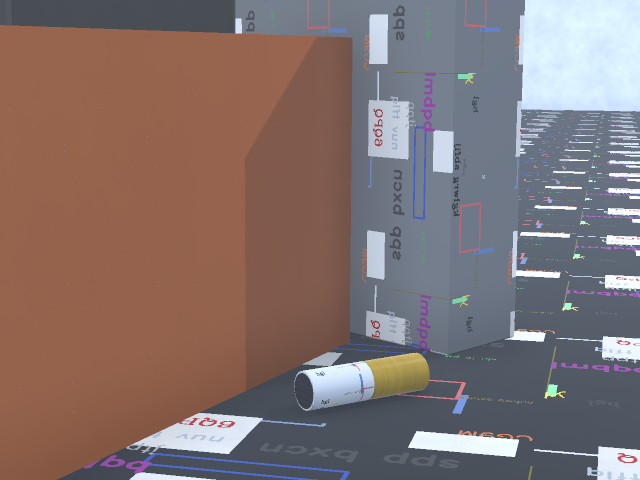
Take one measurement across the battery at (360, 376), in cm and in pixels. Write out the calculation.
Real span: about 1.8 cm
Edge pixels: (358, 362), (364, 399)
Span in the image = sqrt((364 - 358)^2 + (399 - 362)^2) = 37 px
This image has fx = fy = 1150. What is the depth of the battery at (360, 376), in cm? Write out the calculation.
Distance = focal length * real span / span in the image = 1150 * 1.8 / 37 = 55.9 cm
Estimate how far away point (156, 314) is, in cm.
48.7
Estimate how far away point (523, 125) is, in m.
2.70
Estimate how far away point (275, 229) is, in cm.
56.8
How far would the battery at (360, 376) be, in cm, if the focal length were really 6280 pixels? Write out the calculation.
Distance = focal length * real span / span in the image = 6280 * 1.8 / 37 = 305.5 cm
